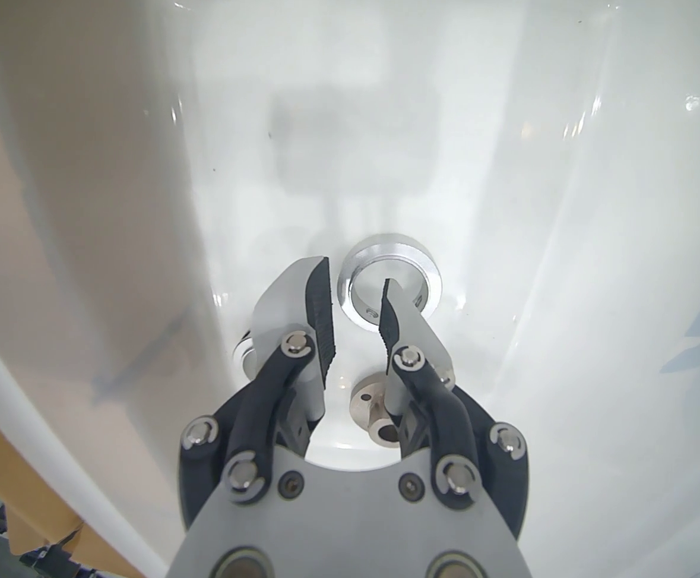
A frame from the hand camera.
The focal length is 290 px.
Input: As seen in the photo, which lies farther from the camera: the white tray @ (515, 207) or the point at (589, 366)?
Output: point at (589, 366)
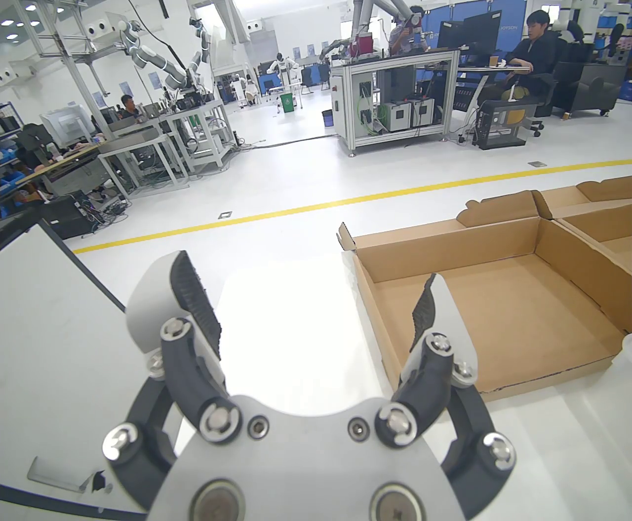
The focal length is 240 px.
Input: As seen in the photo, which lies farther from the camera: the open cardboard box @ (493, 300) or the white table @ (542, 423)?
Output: open cardboard box
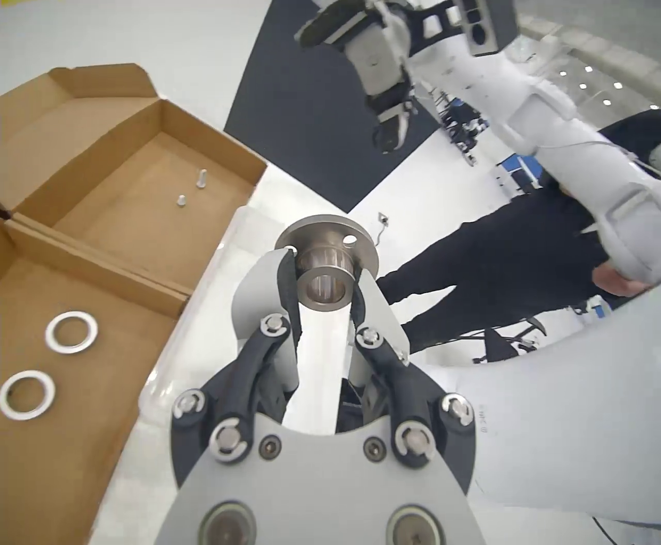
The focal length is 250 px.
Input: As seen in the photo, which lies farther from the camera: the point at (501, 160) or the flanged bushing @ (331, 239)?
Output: point at (501, 160)
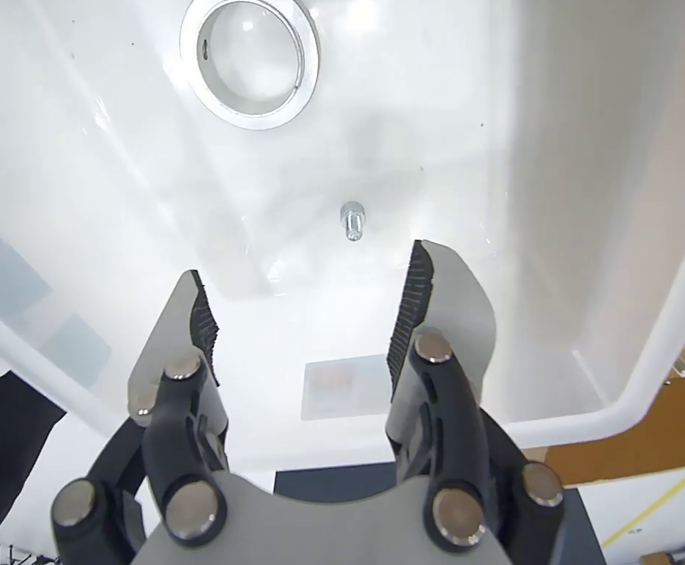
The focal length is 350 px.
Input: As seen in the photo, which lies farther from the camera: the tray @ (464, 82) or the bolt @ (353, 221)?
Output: bolt
